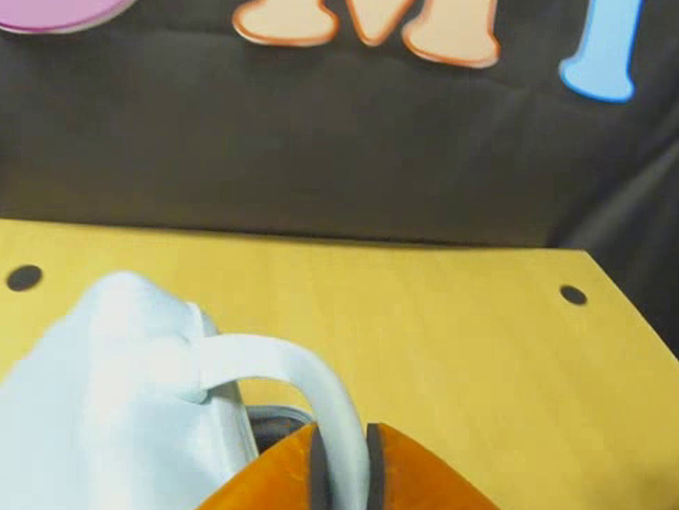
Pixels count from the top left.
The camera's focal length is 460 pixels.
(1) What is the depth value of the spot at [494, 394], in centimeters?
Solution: ~50.2 cm.
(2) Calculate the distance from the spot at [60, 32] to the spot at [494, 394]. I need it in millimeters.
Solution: ~712 mm.
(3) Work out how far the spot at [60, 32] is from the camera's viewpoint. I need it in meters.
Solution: ~0.380 m.
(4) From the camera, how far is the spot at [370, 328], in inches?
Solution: ~22.4 in.
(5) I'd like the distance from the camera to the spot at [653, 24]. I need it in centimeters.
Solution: ~49.7 cm.
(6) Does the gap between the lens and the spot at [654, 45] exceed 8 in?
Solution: Yes.
